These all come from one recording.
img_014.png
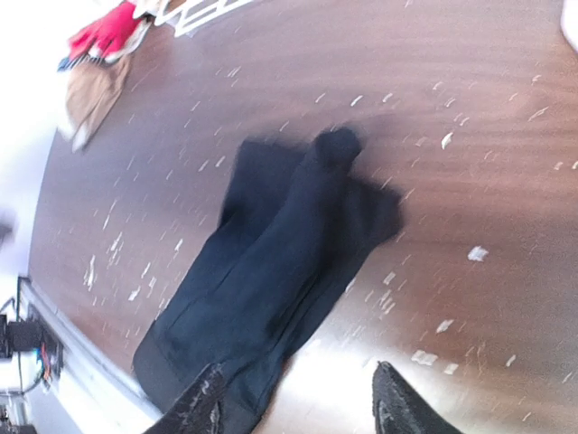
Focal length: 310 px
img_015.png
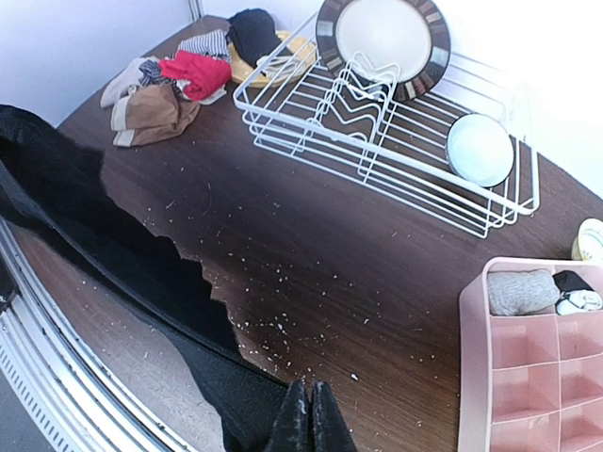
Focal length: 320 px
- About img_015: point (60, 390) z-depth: 30.3 cm.
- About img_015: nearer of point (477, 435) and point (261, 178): Point (477, 435).
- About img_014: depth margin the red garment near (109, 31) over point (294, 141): 11.3 cm.
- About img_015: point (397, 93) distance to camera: 50.3 cm.
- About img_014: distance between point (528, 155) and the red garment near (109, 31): 49.0 cm.
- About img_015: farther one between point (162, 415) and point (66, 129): Point (66, 129).
